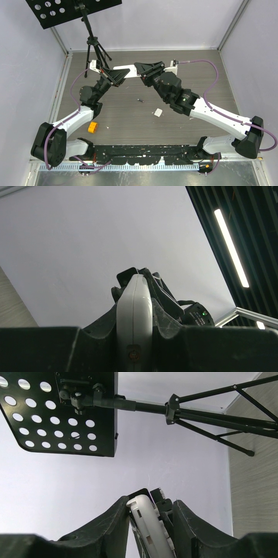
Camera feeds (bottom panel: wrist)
**Question:** Forward distance along the approach axis, fingertips to the perforated plate @ [53, 412]?
**Answer:** approximately 34.6 centimetres

**Question:** fingertips to the stand @ [234, 417], forward component along the tool axis only?
**Answer:** approximately 31.9 centimetres

**Question:** Which way is the perforated plate @ [53, 412], left or right of the gripper jaws?
**Answer:** left

**Question:** Do you need to move left to be aligned with the stand @ [234, 417]? Yes or no?
**Answer:** no

